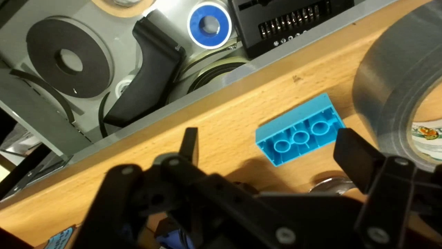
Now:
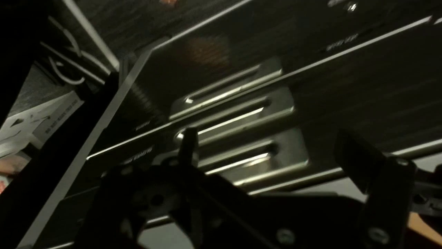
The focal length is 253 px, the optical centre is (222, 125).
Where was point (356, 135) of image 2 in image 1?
on the gripper
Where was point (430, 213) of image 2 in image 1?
on the gripper
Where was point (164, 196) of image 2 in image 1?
on the gripper
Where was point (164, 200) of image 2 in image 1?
on the gripper
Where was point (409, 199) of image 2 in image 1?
on the gripper
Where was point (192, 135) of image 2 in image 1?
on the gripper
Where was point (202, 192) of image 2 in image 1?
on the gripper
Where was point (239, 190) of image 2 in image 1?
on the gripper
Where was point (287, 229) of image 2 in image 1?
on the gripper
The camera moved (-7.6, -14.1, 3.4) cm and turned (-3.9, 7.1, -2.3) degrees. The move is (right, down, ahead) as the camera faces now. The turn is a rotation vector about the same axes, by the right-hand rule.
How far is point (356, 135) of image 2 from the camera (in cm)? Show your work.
Match in image 1: it moves with the camera, so can't triangulate
Depth by eye ≈ 14.5 cm
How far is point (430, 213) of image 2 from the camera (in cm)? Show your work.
Match in image 1: it moves with the camera, so can't triangulate
Depth by eye ≈ 11.4 cm
